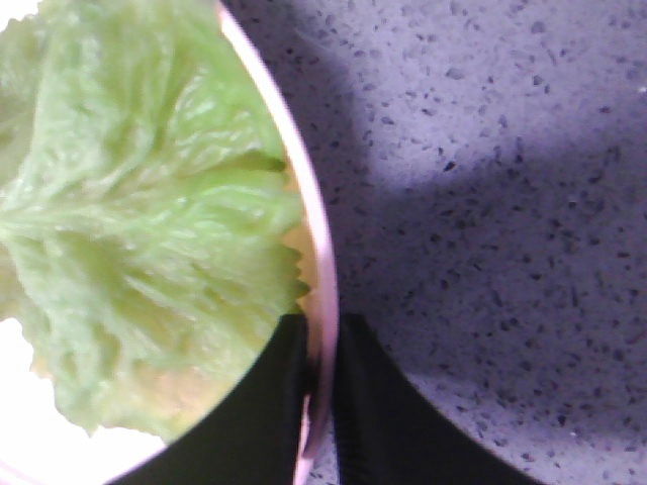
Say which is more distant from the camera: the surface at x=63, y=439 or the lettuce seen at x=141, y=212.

The surface at x=63, y=439.

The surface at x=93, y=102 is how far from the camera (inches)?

5in.

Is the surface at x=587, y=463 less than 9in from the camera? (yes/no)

Yes.

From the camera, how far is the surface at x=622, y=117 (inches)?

4in.

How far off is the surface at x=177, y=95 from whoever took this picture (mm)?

118mm.

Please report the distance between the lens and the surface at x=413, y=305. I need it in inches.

5in.

